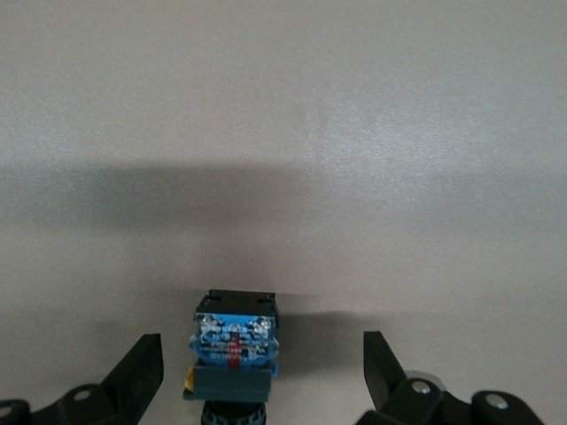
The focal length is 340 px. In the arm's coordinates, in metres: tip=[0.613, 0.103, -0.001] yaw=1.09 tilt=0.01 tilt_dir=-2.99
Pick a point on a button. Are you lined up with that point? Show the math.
Button: at (232, 350)
Going straight down, the gripper lands at: (263, 338)
Error right in the picture ≈ -0.011 m
Error up in the picture ≈ 0.007 m (as if seen from straight overhead; perspective puts the point's pixel below the landing spot)
Picture right, in the arm's axes = (cos(yaw), sin(yaw)) = (cos(1.09), sin(1.09)) = (0.462, 0.887)
Picture up, in the arm's axes = (-sin(yaw), cos(yaw)) = (-0.887, 0.462)
Move = error right × picture right + error up × picture up = -0.011 × (0.462, 0.887) + 0.007 × (-0.887, 0.462) = (-0.011, -0.007) m
Target = tip + move = (0.613, 0.103) + (-0.011, -0.007) = (0.602, 0.096) m
Distance to move = √((-0.011)² + (-0.007)²) = 0.013 m
Lined up (within 0.02 m)? 0.013 < 0.02, so yes
